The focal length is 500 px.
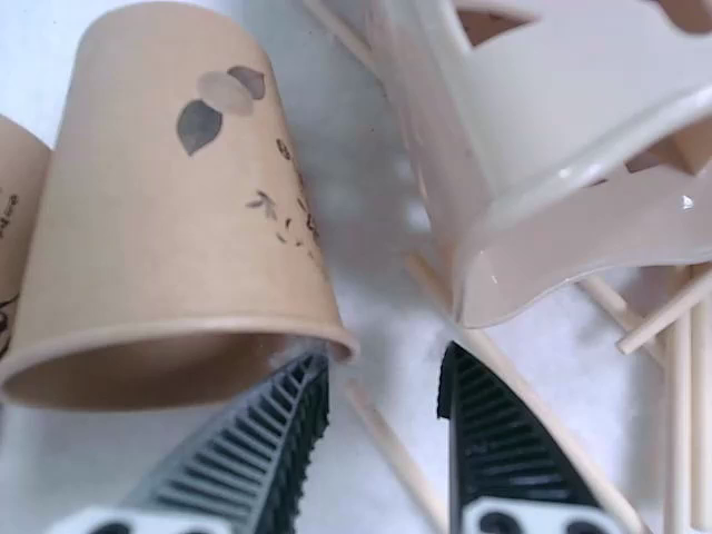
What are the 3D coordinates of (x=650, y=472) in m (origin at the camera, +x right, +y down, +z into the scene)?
(0.079, 0.055, 0.136)

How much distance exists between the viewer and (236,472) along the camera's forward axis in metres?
0.086

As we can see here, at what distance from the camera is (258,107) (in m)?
0.116

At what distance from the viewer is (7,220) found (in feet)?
0.412

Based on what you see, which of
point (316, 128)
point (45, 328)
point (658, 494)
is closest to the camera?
point (45, 328)

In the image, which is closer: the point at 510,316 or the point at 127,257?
the point at 127,257

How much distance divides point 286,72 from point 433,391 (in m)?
0.117

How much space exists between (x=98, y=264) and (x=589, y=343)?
0.128 metres

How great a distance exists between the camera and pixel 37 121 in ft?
0.589

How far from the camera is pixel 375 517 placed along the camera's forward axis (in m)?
0.139

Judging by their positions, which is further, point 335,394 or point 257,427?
point 335,394

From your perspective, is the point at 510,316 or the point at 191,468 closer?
the point at 191,468

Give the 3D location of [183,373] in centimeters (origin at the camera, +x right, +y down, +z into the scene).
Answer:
(-5.0, 3.0, 14.6)

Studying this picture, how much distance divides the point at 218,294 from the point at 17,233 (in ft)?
0.258

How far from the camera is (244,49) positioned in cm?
12.5

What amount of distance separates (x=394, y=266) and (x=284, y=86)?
2.95 inches

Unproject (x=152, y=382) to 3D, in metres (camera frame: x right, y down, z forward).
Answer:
(-0.056, 0.031, 0.139)

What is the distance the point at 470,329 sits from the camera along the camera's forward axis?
148 millimetres

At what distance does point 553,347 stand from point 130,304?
115 mm

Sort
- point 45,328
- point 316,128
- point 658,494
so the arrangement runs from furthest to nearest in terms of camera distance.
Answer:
point 316,128
point 658,494
point 45,328

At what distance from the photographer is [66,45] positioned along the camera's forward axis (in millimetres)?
187

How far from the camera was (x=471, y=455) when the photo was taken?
95mm
